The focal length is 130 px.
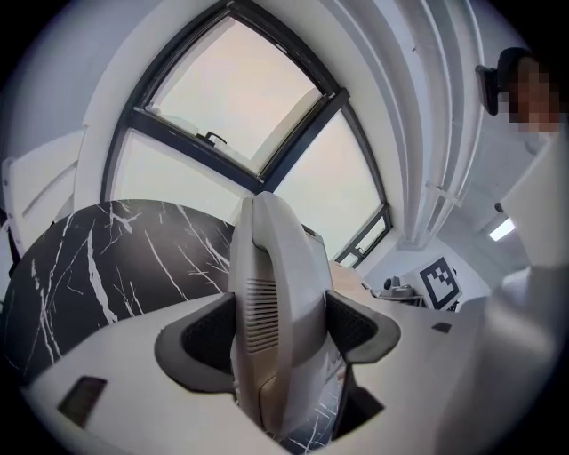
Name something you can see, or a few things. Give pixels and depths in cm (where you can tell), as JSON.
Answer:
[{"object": "large dark-framed window", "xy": [233, 107]}, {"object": "handset", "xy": [264, 303], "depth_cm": 10.1}]

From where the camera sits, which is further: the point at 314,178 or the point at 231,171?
the point at 314,178

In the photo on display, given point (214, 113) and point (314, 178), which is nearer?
point (214, 113)

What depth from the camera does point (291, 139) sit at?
737mm

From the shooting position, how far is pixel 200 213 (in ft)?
1.60

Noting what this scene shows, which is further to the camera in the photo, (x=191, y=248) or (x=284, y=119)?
(x=284, y=119)

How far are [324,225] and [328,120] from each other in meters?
0.98

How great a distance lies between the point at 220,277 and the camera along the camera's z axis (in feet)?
1.06

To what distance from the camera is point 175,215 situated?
0.38 m

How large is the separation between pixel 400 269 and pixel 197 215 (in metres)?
3.91

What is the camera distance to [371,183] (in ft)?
4.46

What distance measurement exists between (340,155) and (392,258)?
290.7 centimetres

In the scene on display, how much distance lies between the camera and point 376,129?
741 mm

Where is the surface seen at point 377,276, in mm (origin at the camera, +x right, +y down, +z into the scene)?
(2124, 1095, 2534)

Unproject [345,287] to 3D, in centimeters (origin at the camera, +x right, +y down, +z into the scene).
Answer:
(42.8, 40.5, 81.6)

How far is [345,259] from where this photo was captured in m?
2.18

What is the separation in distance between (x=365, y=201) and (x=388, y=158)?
655 mm

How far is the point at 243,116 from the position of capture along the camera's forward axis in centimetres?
61.3
